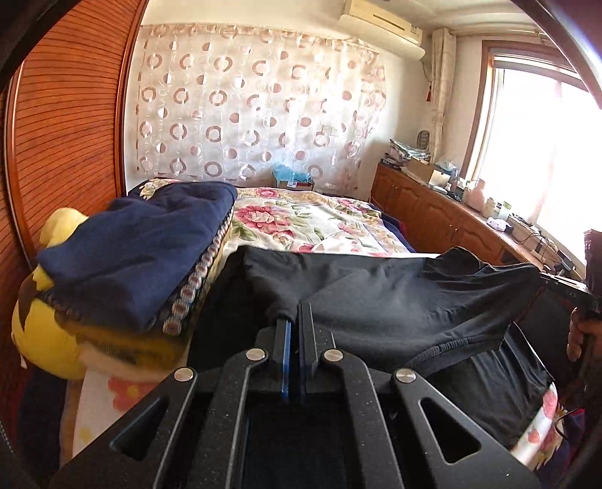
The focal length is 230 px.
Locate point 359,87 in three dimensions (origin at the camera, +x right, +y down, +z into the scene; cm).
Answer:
(55.4, -144.3, 159.2)

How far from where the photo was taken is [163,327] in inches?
5.98

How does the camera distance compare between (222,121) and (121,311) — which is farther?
(222,121)

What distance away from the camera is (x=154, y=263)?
0.541ft

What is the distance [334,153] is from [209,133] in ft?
3.542

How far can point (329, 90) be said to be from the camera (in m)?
1.585

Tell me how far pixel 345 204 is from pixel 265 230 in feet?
2.081

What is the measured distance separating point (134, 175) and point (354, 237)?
189.8 centimetres

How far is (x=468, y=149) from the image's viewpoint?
1.400m

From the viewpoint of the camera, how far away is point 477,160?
1.399m

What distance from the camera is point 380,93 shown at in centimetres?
164.3

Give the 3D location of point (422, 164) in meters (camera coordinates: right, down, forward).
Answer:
(1.001, -0.703, 1.546)

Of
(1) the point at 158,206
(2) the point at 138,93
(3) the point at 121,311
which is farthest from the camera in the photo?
(2) the point at 138,93

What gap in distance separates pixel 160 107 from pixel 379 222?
1862 mm

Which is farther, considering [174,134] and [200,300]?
[174,134]

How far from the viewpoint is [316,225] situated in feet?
3.547

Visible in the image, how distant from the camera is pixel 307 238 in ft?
3.168
